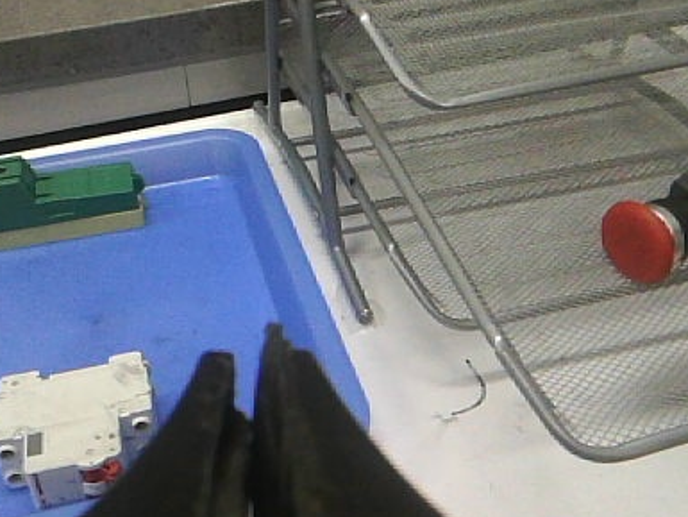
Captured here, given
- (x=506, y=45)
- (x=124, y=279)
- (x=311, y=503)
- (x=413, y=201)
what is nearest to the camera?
(x=311, y=503)

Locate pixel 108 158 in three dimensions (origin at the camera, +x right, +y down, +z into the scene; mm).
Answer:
(-170, -72, 617)

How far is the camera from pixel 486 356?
1.633 ft

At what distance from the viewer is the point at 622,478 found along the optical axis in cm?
42.9

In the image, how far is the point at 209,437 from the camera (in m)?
0.095

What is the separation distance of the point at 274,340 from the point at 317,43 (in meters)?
0.401

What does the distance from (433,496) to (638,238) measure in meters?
0.150

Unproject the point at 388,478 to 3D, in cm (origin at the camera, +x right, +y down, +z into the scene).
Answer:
(0.4, 2.1, 8.7)

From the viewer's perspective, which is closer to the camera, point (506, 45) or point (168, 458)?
point (168, 458)

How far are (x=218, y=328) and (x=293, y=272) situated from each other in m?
0.055

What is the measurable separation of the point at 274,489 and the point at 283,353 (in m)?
0.022

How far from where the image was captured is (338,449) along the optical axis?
9.1cm

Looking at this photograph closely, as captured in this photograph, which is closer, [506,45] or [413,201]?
[413,201]

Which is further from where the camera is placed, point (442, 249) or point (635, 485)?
point (635, 485)

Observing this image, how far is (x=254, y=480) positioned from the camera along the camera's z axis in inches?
4.38

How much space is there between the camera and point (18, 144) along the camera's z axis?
2.278 ft

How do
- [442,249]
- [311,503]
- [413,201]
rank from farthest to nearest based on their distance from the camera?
[413,201], [442,249], [311,503]

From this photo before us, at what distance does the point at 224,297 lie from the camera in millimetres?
534

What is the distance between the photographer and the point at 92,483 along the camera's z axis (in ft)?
1.309

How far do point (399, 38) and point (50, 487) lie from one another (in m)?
0.284

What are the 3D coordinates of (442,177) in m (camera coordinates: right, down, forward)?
(0.069, -0.057, 0.626)

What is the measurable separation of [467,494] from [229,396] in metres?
0.337

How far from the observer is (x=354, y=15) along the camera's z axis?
423 mm
